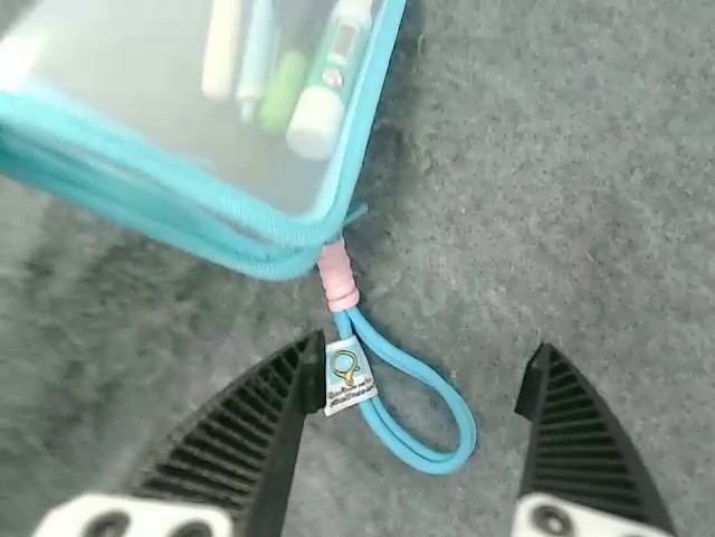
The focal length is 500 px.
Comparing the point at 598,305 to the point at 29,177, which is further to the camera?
the point at 598,305

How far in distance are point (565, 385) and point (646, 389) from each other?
6.99 inches

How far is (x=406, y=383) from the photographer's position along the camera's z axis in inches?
9.44

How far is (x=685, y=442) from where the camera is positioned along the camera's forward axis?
0.25 m

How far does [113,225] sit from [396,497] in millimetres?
180

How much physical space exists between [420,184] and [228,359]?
127mm

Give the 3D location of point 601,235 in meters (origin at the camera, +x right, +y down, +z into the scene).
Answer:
(0.123, -0.018, 0.266)

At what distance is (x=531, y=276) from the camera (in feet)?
0.84

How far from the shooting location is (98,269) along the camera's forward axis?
23.0cm

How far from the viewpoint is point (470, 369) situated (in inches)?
9.63

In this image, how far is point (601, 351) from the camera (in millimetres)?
255

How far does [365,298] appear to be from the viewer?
24.4 centimetres

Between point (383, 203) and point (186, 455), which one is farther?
point (383, 203)

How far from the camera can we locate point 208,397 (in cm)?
22.7

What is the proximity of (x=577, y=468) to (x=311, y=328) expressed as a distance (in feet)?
0.54

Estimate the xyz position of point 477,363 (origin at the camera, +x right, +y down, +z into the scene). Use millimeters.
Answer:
(53, 46, 246)

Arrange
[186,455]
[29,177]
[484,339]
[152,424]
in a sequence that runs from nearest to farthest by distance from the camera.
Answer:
[186,455] < [29,177] < [152,424] < [484,339]

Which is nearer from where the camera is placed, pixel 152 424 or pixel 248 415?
pixel 248 415

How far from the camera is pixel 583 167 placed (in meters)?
0.27

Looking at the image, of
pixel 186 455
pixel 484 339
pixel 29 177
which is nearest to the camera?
pixel 186 455

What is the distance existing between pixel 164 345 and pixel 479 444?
0.15m

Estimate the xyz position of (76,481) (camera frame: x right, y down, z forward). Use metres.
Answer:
(-0.124, 0.090, 0.214)

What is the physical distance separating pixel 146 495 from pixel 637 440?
24.6cm
